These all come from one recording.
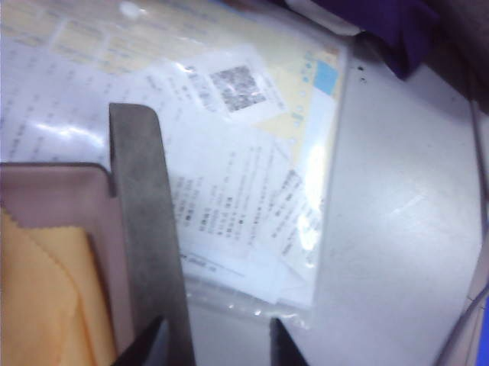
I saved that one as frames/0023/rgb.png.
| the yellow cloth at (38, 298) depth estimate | 5.9 inches. |
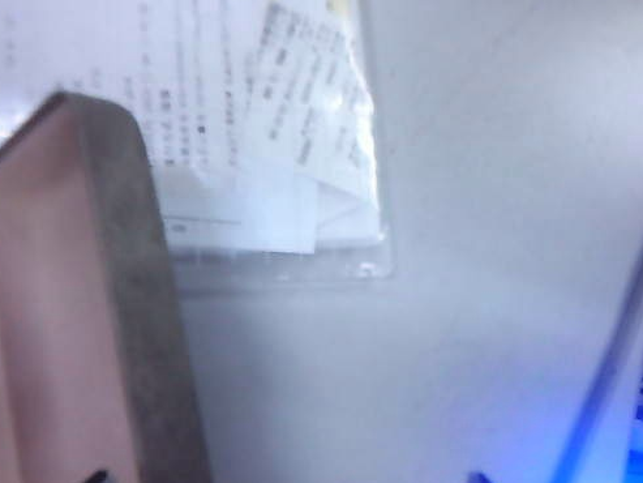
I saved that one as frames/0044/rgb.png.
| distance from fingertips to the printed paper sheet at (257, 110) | 4.6 inches. |
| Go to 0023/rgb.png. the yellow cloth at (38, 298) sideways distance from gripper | Left 3.3 inches. |
